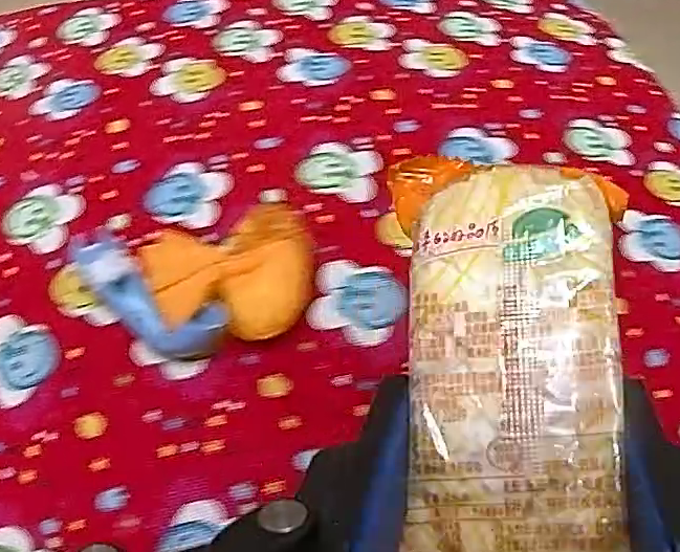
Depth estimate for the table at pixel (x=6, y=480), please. roughly 20 cm
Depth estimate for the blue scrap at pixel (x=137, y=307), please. roughly 24 cm
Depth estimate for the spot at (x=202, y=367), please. roughly 24 cm
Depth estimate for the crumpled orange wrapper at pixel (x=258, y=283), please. roughly 24 cm
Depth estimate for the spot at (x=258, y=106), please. roughly 33 cm
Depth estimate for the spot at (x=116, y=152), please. roughly 30 cm
